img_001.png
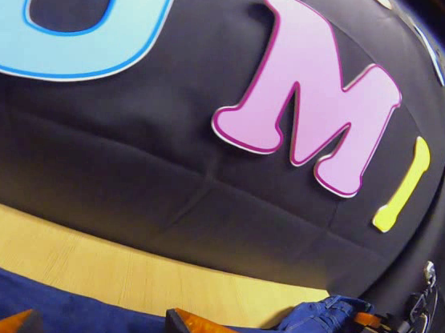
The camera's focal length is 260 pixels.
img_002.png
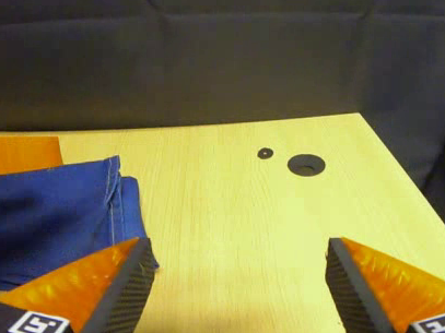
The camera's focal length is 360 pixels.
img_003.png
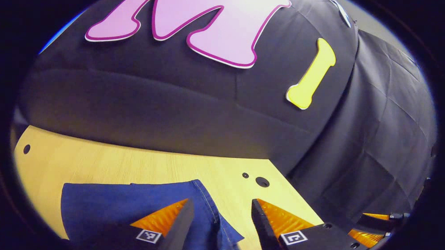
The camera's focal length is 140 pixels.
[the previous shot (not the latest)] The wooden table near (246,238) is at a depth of 16 in.
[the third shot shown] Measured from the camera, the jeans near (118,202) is 6 in away.
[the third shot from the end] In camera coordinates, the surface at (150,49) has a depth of 11 in.
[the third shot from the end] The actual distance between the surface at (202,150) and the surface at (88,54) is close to 8 in.
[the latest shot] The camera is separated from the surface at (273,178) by 17 in.
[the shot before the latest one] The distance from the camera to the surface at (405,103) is 22 in.
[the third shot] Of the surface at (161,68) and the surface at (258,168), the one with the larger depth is the surface at (258,168).
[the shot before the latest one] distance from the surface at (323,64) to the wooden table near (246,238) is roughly 12 in
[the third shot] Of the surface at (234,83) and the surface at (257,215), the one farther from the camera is the surface at (234,83).
